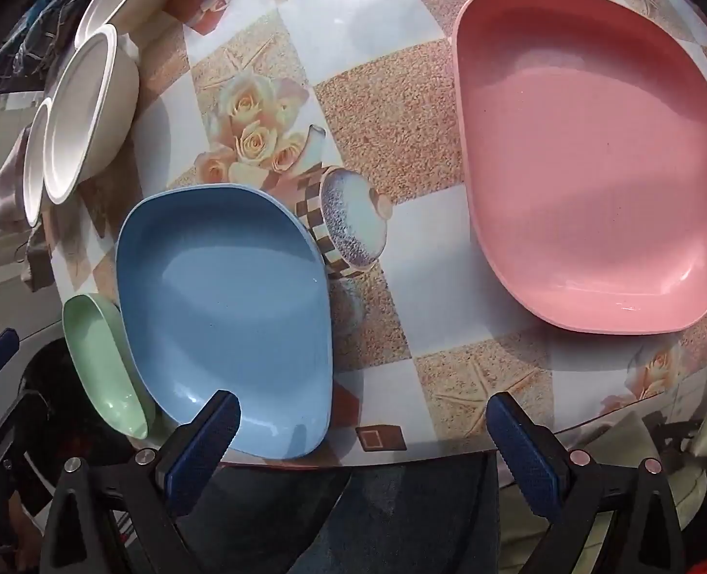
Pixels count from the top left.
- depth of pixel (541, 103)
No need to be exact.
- 5in
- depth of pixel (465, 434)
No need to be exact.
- 9in
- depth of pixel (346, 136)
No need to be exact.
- 7in
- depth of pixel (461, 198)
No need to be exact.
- 7in
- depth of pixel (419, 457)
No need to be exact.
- 10in
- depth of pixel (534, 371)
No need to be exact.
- 8in
